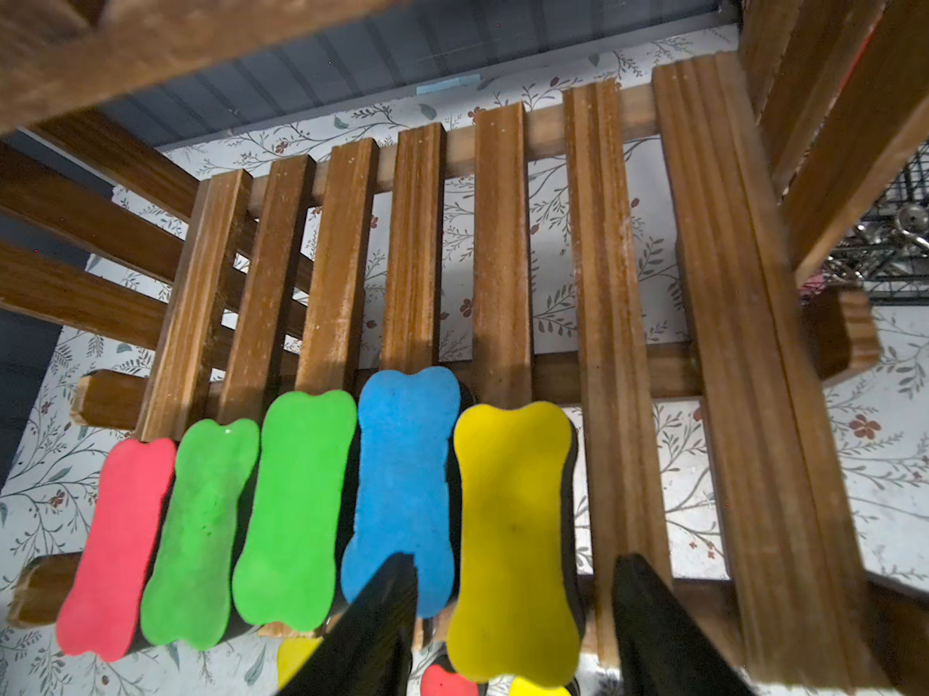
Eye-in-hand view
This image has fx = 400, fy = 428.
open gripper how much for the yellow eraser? 3.3 centimeters
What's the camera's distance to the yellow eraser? 11.9 centimeters
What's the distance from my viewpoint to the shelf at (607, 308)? 14.9 centimeters
